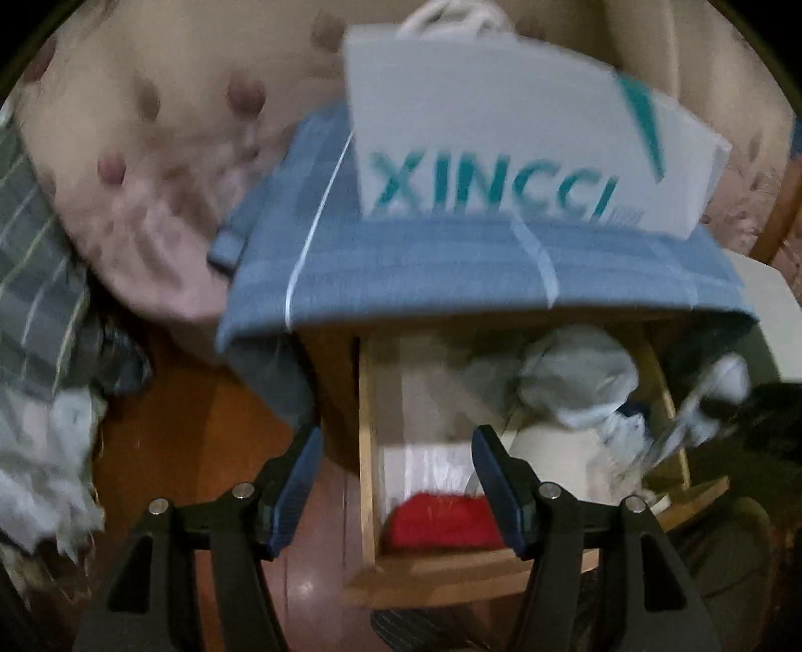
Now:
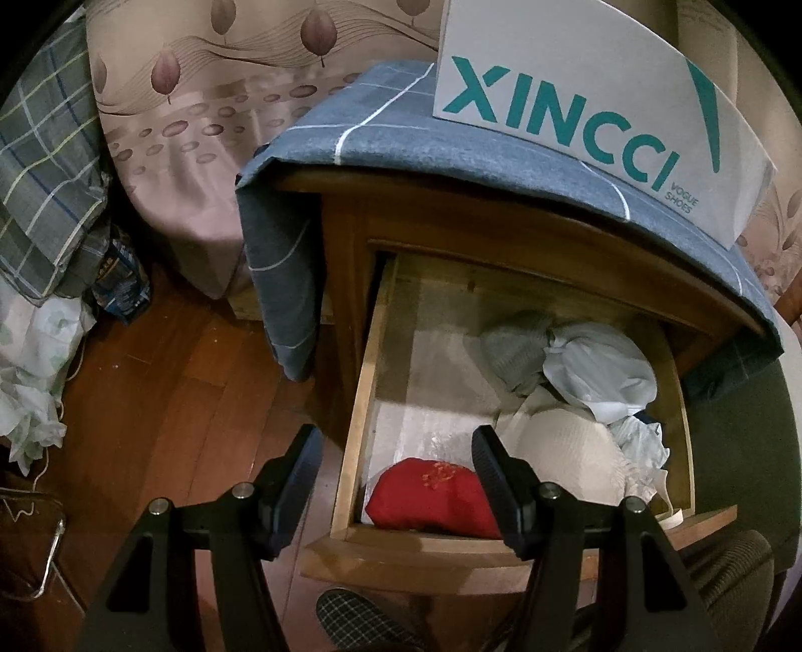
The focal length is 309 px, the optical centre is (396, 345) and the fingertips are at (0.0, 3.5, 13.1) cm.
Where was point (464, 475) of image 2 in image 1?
[463, 501]
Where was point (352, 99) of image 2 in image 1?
[287, 204]
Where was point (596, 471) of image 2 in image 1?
[584, 473]
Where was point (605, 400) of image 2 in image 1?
[582, 407]
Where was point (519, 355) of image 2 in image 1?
[498, 379]
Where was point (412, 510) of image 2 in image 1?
[426, 537]
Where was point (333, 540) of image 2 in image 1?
[364, 574]
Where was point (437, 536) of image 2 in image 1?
[450, 555]
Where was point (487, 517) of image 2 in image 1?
[489, 529]
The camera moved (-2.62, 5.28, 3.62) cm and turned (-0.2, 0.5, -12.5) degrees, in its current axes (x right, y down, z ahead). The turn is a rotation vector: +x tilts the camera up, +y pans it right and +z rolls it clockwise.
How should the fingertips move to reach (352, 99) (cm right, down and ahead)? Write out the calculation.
Match in image 1: (287, 204)
Lens distortion: too large to triangulate
Depth: about 15.9 cm
Right of the camera: about -3.0 cm
Down from the camera: about -16.7 cm
From the fingertips = (right, down, depth) - fingertips = (-3.0, -16.7, 15.9) - (0.0, 3.5, 13.1) = (-3.0, -20.2, 2.8) cm
Between the fingers? no
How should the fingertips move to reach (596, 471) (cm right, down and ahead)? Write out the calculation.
Match in image 1: (584, 473)
Lens distortion: too large to triangulate
Depth: about 21.1 cm
Right of the camera: about 17.5 cm
Down from the camera: about 10.9 cm
From the fingertips = (right, down, depth) - fingertips = (17.5, 10.9, 21.1) - (0.0, 3.5, 13.1) = (17.5, 7.4, 8.0) cm
Between the fingers? no
